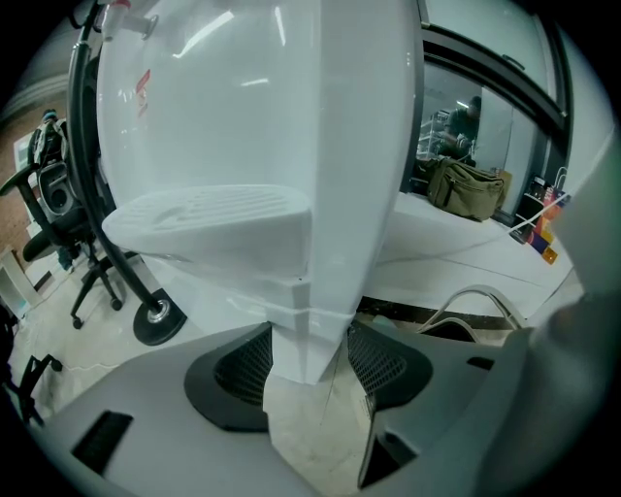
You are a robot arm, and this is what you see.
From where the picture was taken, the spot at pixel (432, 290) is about 14 inches away.
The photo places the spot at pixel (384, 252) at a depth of 14 inches.
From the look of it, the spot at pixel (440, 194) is 13 inches from the camera.
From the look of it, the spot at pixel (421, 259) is 13 inches from the camera.
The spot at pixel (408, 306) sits 16 inches from the camera.
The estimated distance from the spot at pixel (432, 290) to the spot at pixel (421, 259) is 5 inches.
